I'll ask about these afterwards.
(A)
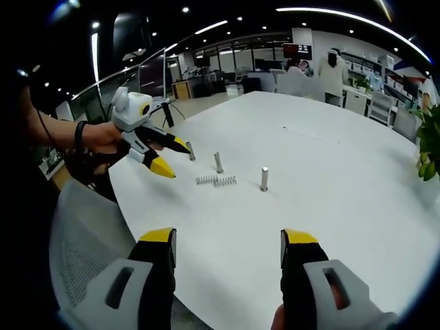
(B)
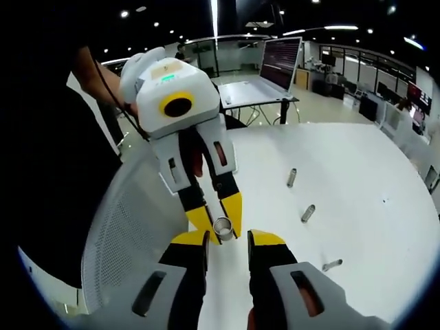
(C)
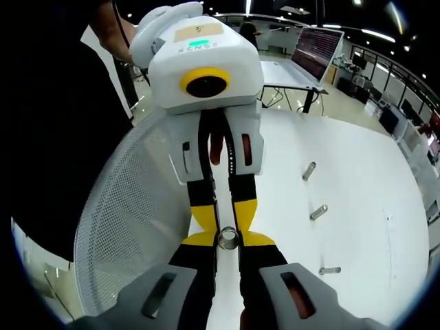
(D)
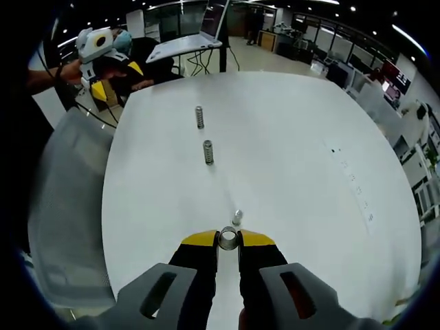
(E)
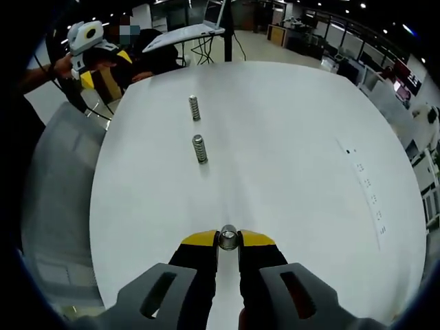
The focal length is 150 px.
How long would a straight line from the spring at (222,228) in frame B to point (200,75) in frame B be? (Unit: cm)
About 14.0 centimetres
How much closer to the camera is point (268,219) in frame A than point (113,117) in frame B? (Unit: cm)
163.8 centimetres
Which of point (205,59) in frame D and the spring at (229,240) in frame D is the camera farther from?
Point (205,59) in frame D
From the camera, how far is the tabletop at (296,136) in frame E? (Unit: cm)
About 26.7 centimetres
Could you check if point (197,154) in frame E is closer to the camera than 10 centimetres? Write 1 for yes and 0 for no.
0
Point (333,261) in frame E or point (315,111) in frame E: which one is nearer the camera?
Point (333,261) in frame E
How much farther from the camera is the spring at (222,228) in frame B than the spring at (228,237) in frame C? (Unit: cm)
2.8 centimetres
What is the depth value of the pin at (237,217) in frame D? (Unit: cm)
About 17.8 centimetres
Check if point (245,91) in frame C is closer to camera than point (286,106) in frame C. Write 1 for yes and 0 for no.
1
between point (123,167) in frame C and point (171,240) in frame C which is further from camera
Point (171,240) in frame C
